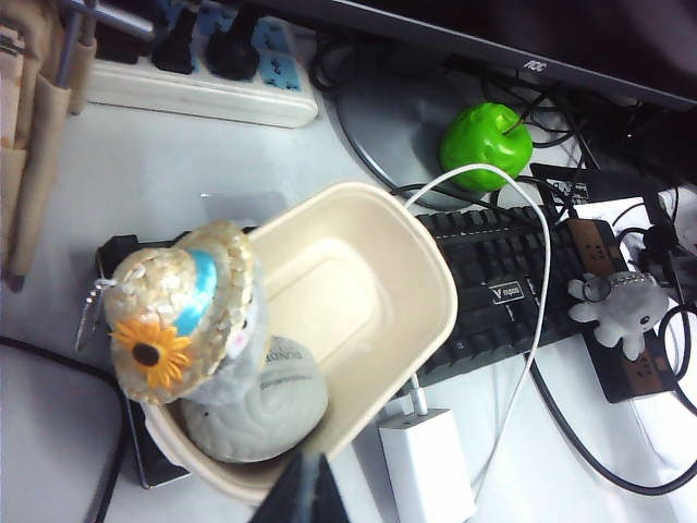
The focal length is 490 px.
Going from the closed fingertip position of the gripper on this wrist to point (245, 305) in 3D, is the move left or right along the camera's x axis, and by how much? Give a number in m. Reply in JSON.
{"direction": "left", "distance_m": 0.032}

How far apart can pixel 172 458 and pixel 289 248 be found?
0.432 ft

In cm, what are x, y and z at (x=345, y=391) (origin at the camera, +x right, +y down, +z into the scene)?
(-0.7, 7.3, 27.8)

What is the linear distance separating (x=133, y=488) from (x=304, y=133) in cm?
29.5

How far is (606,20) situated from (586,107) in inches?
14.32

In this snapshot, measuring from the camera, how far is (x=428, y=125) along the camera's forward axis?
508 mm

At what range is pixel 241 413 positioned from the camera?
8.51 inches

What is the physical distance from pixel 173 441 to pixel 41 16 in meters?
0.178

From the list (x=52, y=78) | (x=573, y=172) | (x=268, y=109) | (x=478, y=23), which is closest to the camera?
(x=52, y=78)

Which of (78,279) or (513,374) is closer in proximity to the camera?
(78,279)

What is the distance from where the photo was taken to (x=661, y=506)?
46.7 cm

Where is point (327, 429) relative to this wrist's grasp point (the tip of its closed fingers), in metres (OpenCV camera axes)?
(-0.006, 0.048, 0.159)

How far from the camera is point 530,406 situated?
0.432 meters

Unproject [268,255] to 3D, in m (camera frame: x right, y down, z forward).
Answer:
(-0.050, -0.004, 0.276)

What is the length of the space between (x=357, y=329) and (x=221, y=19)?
264 mm

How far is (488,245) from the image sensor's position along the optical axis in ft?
1.421

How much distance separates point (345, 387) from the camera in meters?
0.283

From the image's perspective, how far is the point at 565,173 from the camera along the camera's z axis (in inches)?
24.94

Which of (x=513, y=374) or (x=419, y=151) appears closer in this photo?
(x=513, y=374)

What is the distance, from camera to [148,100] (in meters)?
0.348

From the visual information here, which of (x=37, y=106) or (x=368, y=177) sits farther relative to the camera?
(x=368, y=177)

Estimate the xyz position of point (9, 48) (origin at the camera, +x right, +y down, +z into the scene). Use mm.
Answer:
(-138, -85, 195)

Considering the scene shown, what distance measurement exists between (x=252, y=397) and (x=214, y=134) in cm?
23.4

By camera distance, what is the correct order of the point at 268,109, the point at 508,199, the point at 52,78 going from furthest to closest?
the point at 508,199 → the point at 268,109 → the point at 52,78

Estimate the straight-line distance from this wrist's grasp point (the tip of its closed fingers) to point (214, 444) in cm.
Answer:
13.9

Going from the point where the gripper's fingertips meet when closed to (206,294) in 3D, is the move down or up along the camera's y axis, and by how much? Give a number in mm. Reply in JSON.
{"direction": "up", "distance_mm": 26}

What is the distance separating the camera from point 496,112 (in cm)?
45.1
